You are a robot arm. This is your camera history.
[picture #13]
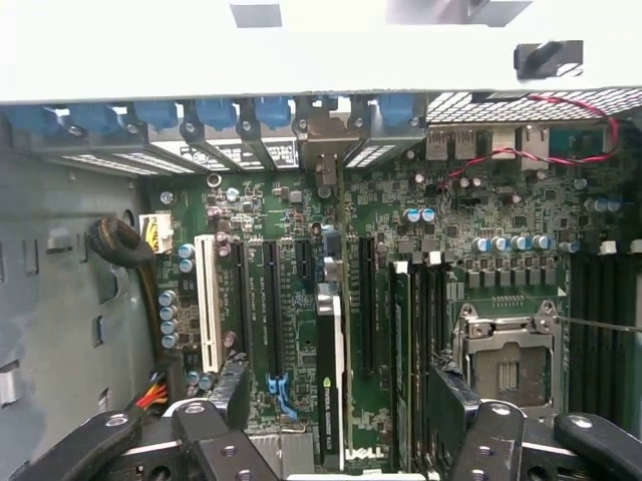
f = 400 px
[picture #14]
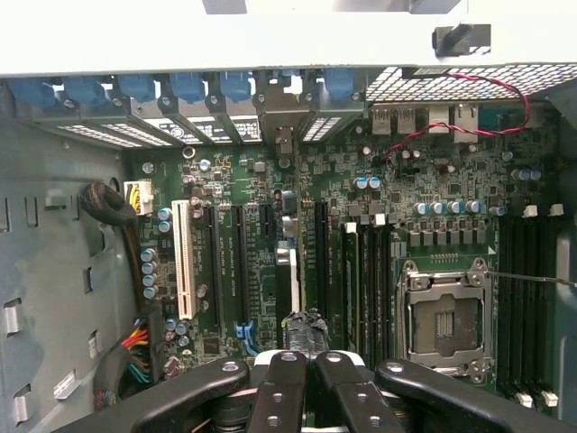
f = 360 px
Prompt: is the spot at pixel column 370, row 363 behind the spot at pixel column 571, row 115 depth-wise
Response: Yes

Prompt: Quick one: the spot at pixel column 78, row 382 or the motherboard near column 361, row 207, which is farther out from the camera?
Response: The motherboard near column 361, row 207

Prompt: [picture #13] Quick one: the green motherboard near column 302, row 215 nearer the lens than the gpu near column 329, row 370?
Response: No

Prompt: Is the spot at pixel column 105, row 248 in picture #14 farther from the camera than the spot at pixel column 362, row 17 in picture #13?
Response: No

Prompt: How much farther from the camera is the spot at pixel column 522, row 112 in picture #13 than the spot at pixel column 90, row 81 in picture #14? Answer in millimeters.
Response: 61mm

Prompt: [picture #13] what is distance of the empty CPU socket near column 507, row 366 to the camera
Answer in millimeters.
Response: 266mm

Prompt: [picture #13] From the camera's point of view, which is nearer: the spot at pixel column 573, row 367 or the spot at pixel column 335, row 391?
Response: The spot at pixel column 335, row 391

